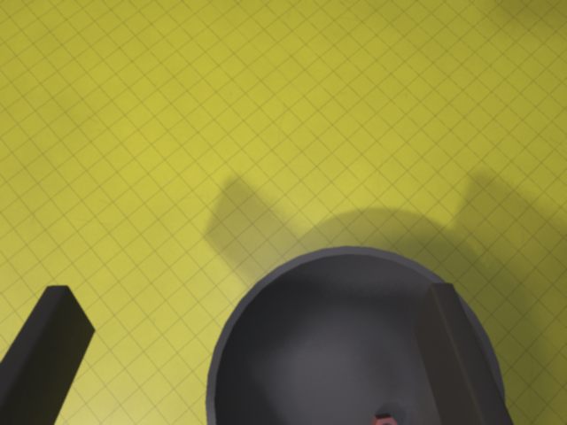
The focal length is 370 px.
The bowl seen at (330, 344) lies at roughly 5.9 inches from the camera.
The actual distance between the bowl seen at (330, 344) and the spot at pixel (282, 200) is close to 2.5 inches.
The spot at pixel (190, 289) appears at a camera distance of 6.2 inches.
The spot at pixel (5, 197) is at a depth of 6.4 inches.
